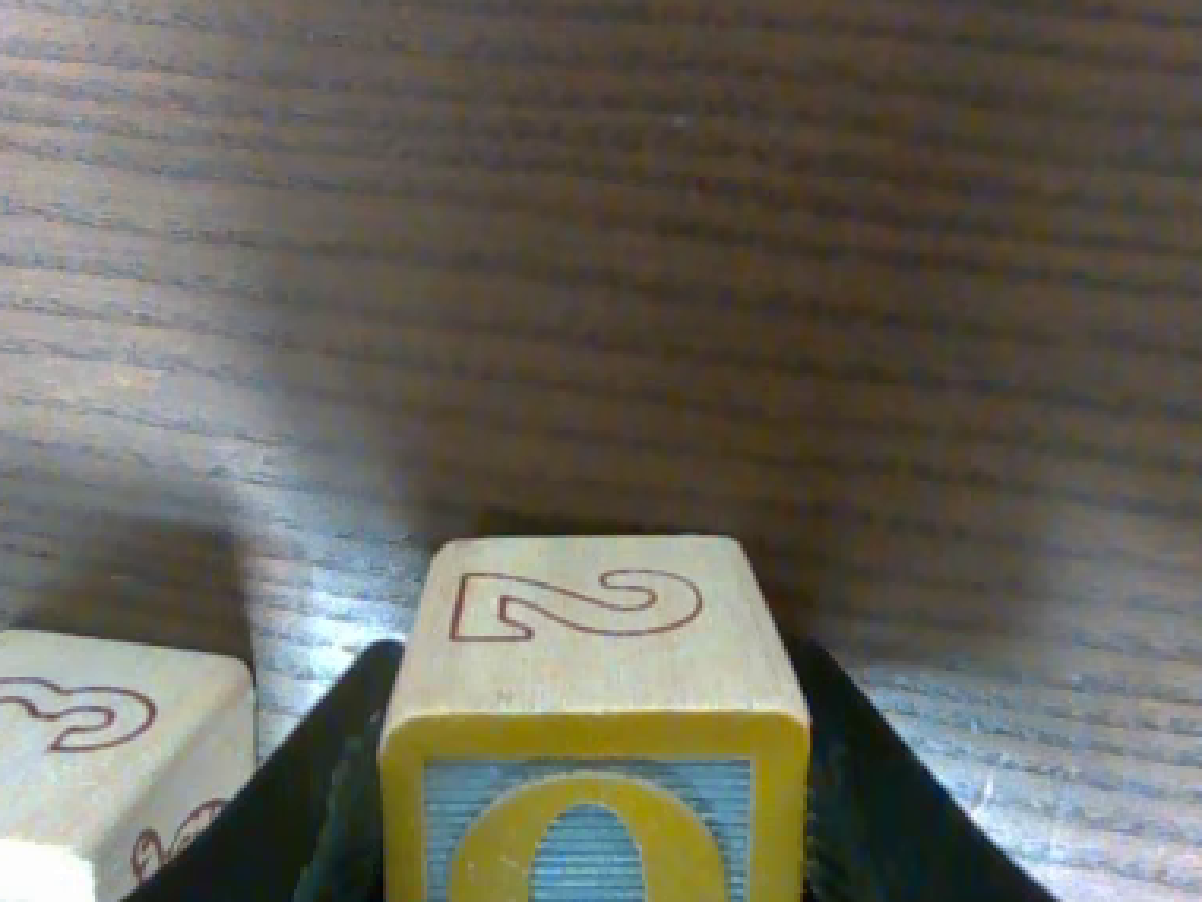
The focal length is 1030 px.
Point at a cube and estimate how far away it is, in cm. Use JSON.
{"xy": [599, 726], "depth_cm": 7.0}
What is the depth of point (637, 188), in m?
0.091
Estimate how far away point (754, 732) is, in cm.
7.1
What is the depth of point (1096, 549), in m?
0.093
